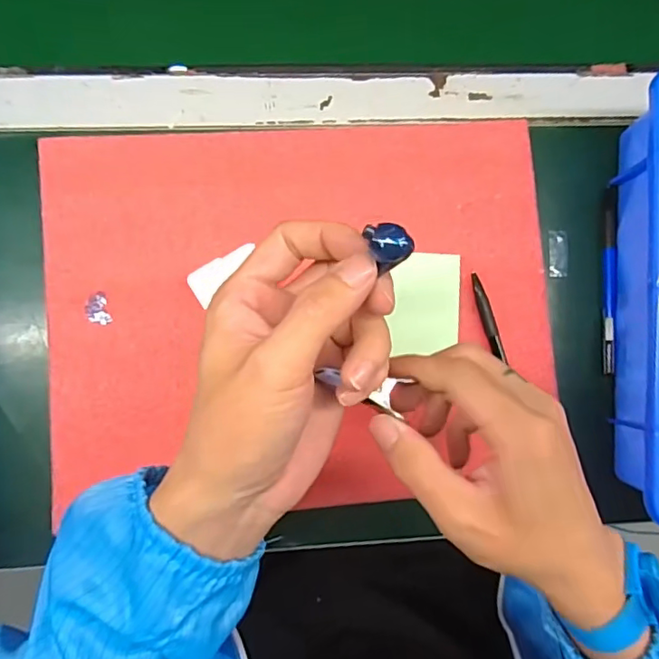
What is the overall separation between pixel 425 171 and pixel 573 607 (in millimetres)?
285

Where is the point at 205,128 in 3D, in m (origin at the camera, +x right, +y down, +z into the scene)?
(-0.088, -0.145, 0.403)

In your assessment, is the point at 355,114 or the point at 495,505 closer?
the point at 495,505

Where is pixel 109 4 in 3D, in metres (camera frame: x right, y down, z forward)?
(-0.233, -0.347, 0.599)

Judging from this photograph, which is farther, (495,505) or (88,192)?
(88,192)

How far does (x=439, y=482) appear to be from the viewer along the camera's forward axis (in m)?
0.256

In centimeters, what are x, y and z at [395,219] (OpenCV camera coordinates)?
(4.8, -8.0, 39.6)

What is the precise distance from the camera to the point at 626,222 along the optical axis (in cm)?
39.4

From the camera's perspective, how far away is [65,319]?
38.7 centimetres

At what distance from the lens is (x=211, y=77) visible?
1.347 ft

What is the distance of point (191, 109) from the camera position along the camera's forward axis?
41.0cm

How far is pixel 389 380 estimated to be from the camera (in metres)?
0.268

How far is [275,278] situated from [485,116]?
0.252 meters

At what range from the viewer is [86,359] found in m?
0.386

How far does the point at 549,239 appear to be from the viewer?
0.409 meters

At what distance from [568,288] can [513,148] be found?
0.119 m

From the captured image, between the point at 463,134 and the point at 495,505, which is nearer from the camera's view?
the point at 495,505

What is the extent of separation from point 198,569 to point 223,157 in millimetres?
272

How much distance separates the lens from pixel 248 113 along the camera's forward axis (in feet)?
1.338

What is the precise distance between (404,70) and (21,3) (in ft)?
1.250

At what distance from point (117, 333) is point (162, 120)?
0.157 meters
